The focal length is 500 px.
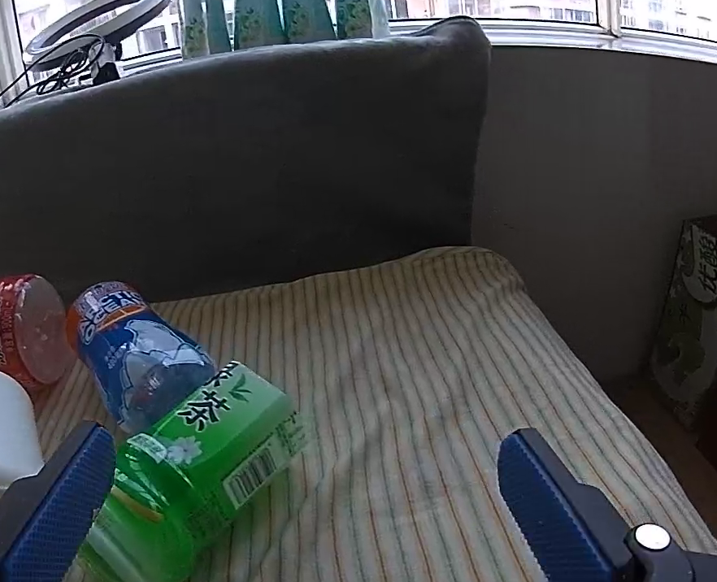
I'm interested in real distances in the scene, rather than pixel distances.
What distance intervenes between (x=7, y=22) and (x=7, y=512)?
4.292 feet

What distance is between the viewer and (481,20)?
1.065m

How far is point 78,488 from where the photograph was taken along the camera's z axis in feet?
0.280

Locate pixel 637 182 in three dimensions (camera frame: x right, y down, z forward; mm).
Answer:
(301, -114, 468)

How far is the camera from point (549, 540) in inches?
3.27

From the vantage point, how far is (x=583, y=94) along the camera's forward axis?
0.416 meters

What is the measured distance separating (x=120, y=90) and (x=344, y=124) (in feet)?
0.627

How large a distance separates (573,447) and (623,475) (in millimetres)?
32

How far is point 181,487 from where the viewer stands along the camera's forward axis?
0.173m

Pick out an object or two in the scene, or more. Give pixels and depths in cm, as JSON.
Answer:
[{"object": "green bottle", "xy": [190, 482], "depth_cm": 17.6}]

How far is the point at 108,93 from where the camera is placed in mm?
358

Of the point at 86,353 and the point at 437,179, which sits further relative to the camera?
the point at 437,179

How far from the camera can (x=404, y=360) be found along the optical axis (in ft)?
1.000

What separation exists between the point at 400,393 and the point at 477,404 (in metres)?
0.044

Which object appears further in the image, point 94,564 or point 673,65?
point 673,65

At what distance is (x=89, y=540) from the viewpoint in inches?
5.61

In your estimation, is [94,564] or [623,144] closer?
[94,564]

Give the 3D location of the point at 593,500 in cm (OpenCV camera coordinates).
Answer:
(4.5, 3.8, 8.0)
